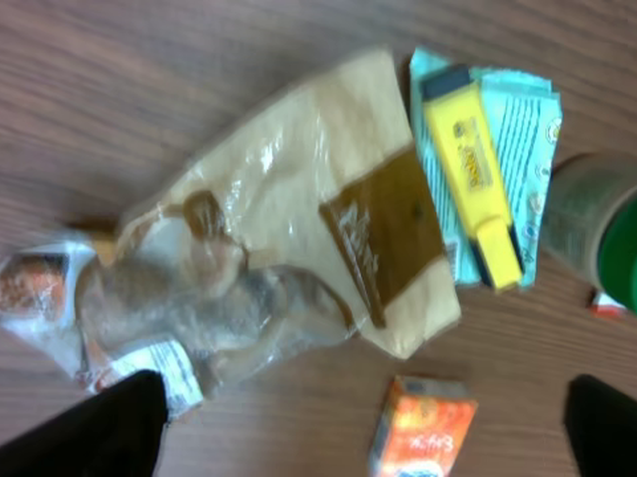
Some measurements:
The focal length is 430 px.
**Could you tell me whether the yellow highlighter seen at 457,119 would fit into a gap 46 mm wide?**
Yes.

